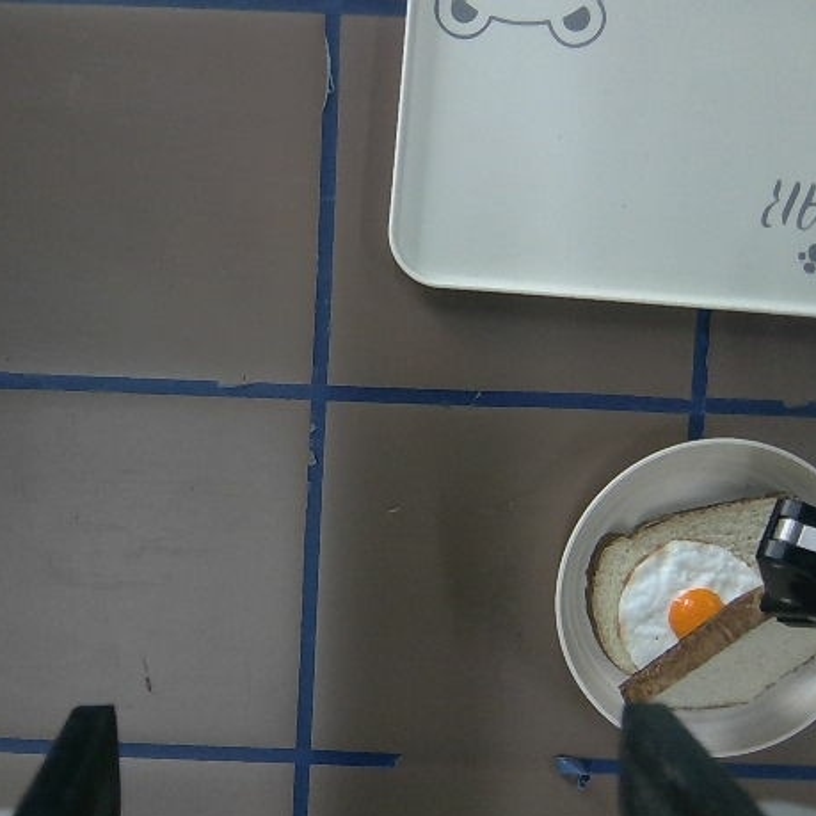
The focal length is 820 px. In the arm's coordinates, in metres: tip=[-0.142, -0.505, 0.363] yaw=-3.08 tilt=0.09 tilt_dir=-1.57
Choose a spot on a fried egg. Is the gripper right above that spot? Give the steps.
Fried egg: at (681, 585)
Spot straight below the gripper: (319, 506)
Offset right in the image ≈ 0.219 m
Offset up in the image ≈ -0.050 m
Image right, in the arm's axes = (cos(yaw), sin(yaw)) = (cos(-3.08), sin(-3.08)) = (-0.998, -0.062)
Image up, in the arm's axes = (-sin(yaw), cos(yaw)) = (0.062, -0.998)
Move = offset right × image right + offset up × image up = 0.219 × (-0.998, -0.062) + (-0.050) × (0.062, -0.998) = (-0.222, 0.036) m
New position = tip + move = (-0.142, -0.505) + (-0.222, 0.036) = (-0.364, -0.469) m
Length of the move = √((-0.222)² + 0.036²) = 0.225 m
Lined up (within 0.02 m)? 0.225 ≥ 0.02, so no
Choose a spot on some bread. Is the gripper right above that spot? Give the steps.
Bread: at (742, 649)
Spot straight below the gripper: (319, 506)
Offset right in the image ≈ 0.239 m
Offset up in the image ≈ -0.079 m
Image right, in the arm's axes = (cos(yaw), sin(yaw)) = (cos(-3.08), sin(-3.08)) = (-0.998, -0.062)
Image up, in the arm's axes = (-sin(yaw), cos(yaw)) = (0.062, -0.998)
Move = offset right × image right + offset up × image up = 0.239 × (-0.998, -0.062) + (-0.079) × (0.062, -0.998) = (-0.243, 0.064) m
New position = tip + move = (-0.142, -0.505) + (-0.243, 0.064) = (-0.385, -0.441) m
Length of the move = √((-0.243)² + 0.064²) = 0.251 m
Lined up (within 0.02 m)? 0.251 ≥ 0.02, so no
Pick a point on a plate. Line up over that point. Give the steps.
Plate: at (703, 472)
Spot straight below the gripper: (319, 506)
Offset right in the image ≈ 0.238 m
Offset up in the image ≈ 0.019 m
Image right, in the arm's axes = (cos(yaw), sin(yaw)) = (cos(-3.08), sin(-3.08)) = (-0.998, -0.062)
Image up, in the arm's axes = (-sin(yaw), cos(yaw)) = (0.062, -0.998)
Move = offset right × image right + offset up × image up = 0.238 × (-0.998, -0.062) + 0.019 × (0.062, -0.998) = (-0.236, -0.034) m
New position = tip + move = (-0.142, -0.505) + (-0.236, -0.034) = (-0.378, -0.539) m
Length of the move = √((-0.236)² + (-0.034)²) = 0.238 m
Lined up before the move (within 0.02 m)? 0.238 ≥ 0.02, so no
